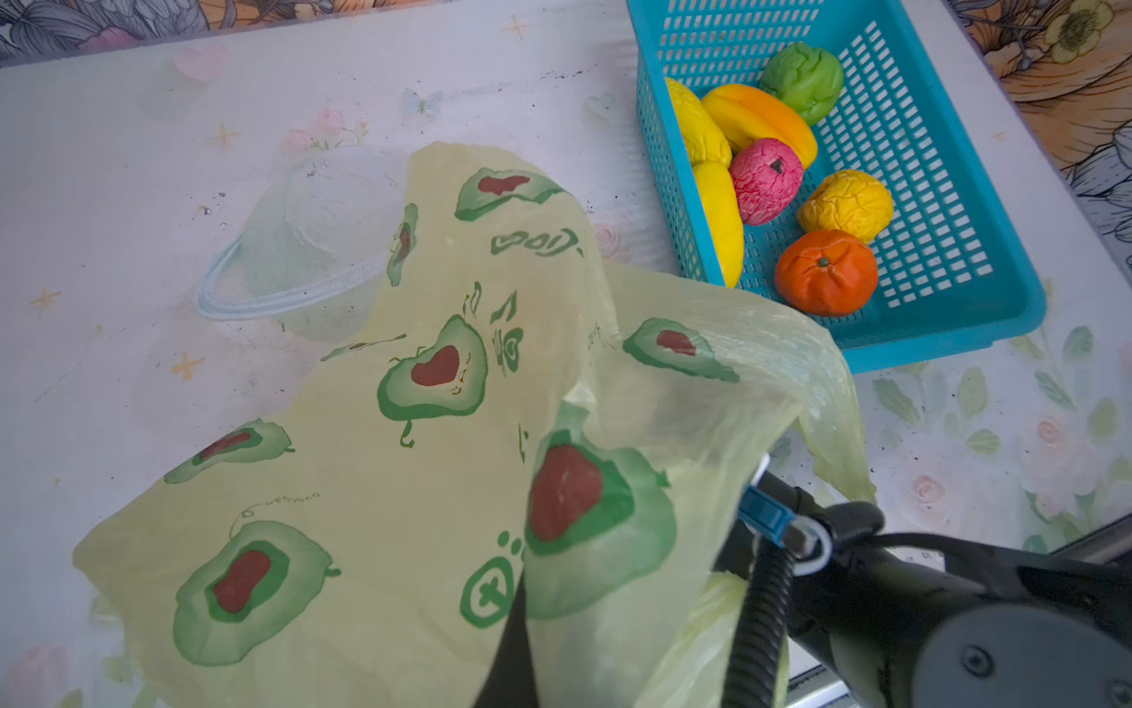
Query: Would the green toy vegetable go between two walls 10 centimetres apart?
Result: Yep
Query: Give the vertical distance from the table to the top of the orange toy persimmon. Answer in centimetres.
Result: 7.6 centimetres
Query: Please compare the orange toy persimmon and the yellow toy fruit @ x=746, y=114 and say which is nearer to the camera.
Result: The orange toy persimmon
